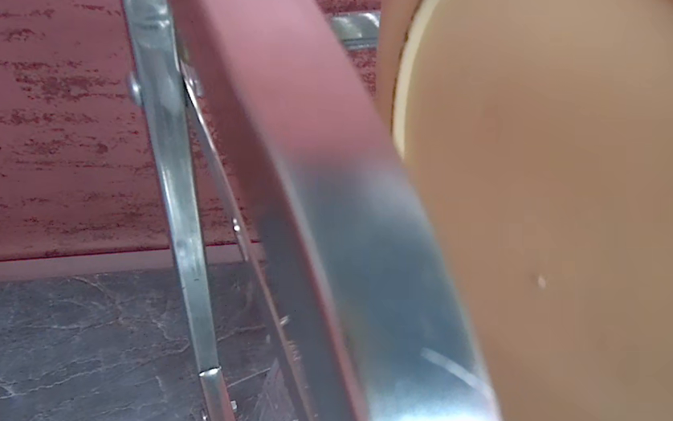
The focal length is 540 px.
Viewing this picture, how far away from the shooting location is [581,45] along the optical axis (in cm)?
7.2

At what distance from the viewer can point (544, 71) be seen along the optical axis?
0.259 feet

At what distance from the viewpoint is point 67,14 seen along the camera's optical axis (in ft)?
1.199

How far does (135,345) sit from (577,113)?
0.458 meters

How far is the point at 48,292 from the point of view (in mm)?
494

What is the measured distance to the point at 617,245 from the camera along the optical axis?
0.249 ft

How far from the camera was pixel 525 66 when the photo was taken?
0.267 ft

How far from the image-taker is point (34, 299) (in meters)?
0.488

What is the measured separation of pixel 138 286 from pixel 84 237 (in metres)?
0.066

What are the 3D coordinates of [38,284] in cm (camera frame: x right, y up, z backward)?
(-24.5, -6.0, -49.6)

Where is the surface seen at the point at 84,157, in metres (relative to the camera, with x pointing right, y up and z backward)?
(-0.189, 0.036, -0.454)

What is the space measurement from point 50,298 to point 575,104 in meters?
0.500

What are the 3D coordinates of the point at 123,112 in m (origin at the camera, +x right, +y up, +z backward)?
(-0.150, 0.065, -0.425)

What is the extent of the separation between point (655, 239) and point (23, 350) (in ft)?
1.616

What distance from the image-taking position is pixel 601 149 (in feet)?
0.244

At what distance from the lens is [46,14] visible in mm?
364
